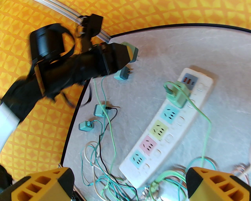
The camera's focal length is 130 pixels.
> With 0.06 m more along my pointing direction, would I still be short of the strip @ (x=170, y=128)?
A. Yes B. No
A.
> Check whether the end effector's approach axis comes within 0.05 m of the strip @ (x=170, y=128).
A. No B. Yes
A.
